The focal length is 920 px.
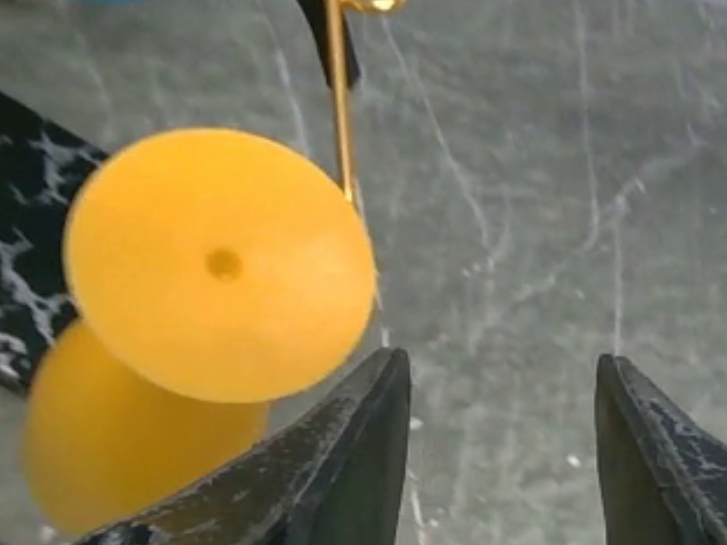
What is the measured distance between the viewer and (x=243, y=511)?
86 mm

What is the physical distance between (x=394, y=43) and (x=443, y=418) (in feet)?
1.004

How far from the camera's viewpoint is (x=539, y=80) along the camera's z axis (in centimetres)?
75.4

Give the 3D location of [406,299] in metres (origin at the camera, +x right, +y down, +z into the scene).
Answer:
(0.029, 0.017, 0.596)

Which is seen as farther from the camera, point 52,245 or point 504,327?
point 504,327

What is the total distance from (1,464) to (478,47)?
0.474 metres

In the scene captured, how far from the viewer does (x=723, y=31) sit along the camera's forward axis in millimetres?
908

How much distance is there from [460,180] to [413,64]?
0.107 m

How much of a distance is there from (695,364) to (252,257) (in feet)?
1.682

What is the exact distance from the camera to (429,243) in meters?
0.626

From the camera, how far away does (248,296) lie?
0.234 metres

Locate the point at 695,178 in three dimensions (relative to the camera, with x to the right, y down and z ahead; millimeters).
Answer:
(293, -84, 773)

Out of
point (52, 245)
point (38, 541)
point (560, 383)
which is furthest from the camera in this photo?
point (560, 383)

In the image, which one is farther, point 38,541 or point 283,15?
point 283,15

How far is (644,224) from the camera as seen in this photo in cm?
71.6

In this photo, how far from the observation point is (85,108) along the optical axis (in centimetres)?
57.8

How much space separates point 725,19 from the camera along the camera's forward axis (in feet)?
3.030

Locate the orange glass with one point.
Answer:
(217, 262)
